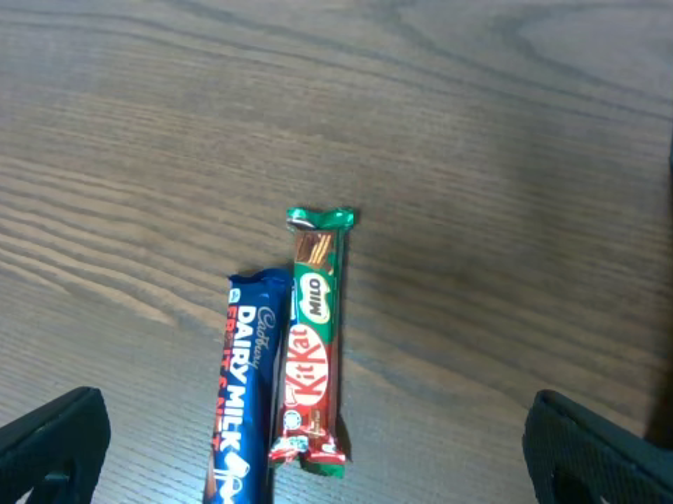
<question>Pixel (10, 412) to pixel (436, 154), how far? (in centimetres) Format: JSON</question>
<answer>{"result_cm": 30.1}</answer>
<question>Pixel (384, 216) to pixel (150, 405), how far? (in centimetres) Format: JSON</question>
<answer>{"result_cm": 17.5}</answer>
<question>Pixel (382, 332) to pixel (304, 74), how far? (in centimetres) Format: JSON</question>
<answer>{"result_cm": 18.4}</answer>
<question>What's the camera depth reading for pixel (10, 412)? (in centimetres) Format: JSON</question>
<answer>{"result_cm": 25.7}</answer>
